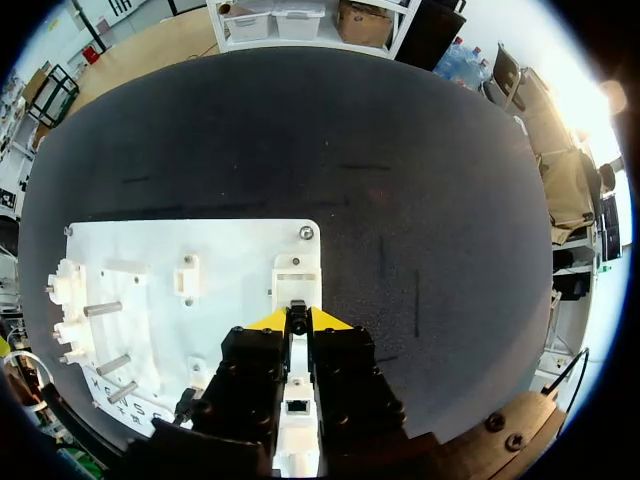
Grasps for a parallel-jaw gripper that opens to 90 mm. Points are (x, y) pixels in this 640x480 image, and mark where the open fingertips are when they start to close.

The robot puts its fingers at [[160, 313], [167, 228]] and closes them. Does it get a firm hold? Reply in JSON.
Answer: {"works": false, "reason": "misses"}

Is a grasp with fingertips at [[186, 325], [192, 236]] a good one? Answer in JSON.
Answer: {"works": true}

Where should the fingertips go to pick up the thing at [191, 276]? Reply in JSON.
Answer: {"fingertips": [[169, 274], [209, 277]]}

